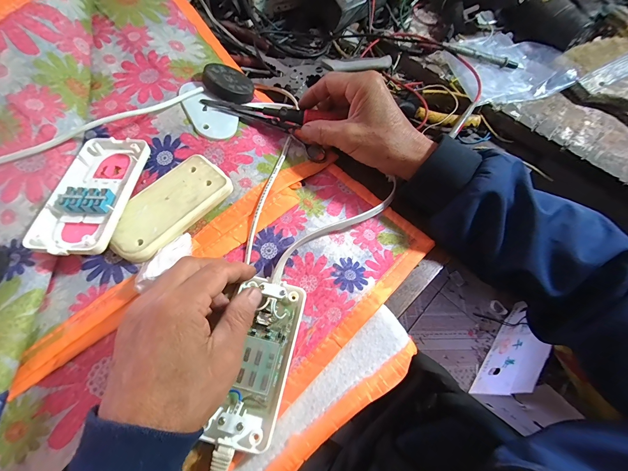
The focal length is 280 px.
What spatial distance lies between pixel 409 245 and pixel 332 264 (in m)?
0.091

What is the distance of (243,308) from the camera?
0.216 meters

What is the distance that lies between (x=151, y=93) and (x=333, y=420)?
14.50 inches

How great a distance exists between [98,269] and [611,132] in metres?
0.596

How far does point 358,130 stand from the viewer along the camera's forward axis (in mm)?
279

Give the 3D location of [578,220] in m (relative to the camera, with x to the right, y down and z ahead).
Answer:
(0.249, -0.014, 0.268)

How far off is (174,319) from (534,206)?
31.4 centimetres

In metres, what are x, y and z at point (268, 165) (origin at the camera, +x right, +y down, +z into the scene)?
(-0.049, -0.075, 0.307)

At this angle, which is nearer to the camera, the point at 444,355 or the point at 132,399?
the point at 132,399

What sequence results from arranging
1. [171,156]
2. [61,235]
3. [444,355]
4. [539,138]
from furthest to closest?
[444,355], [539,138], [171,156], [61,235]

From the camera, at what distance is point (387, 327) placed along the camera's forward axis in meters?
0.252

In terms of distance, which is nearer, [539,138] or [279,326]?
[279,326]

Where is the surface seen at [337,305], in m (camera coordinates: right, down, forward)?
(0.021, 0.063, 0.256)

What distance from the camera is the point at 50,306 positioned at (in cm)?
23.0

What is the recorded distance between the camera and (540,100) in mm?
385

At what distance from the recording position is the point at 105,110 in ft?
0.987

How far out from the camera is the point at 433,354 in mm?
1019

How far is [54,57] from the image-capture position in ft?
0.911

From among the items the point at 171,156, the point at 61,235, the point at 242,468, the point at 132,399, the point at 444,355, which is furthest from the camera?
the point at 444,355

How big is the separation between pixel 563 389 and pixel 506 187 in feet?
2.437

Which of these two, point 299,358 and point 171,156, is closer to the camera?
point 299,358

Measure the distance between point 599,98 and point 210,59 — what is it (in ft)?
1.667

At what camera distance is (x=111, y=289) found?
23.8 cm
